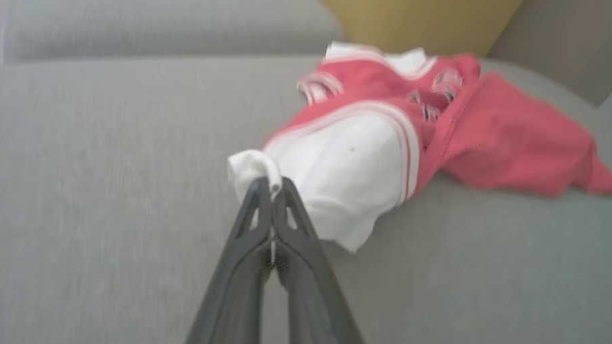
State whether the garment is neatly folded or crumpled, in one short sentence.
The garment is crumpled.
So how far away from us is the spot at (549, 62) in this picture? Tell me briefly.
Around 26.7 inches.
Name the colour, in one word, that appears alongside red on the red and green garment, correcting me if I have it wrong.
White
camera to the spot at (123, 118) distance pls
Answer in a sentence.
The depth is 9.5 inches.
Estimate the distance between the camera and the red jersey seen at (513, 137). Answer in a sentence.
The depth is 11.4 inches.
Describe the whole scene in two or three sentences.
A red and white garment lies on a grey, cushioned surface that looks like a sofa. A dark two-fingered gripper reaches in from the bottom and meets a white part of the fabric. Something yellowish is visible in the background at the top.
